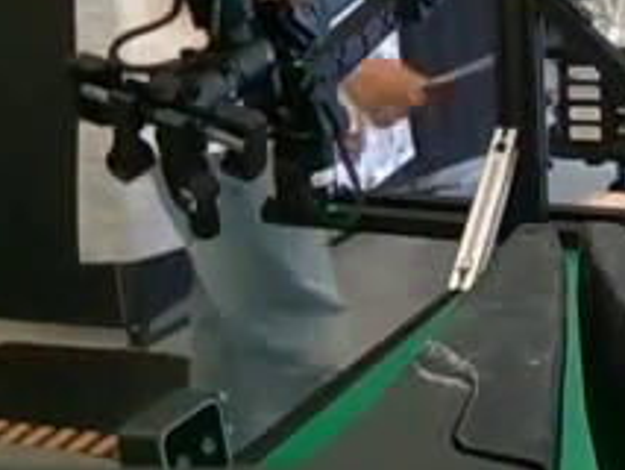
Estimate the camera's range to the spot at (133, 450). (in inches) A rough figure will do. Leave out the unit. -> 20
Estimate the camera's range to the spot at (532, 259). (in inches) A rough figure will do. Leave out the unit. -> 4
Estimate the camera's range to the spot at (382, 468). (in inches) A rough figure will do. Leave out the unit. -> 2
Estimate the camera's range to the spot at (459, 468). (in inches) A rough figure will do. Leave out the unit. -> 2
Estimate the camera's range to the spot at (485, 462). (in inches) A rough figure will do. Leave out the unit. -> 2
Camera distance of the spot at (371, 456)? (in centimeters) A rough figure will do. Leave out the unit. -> 6
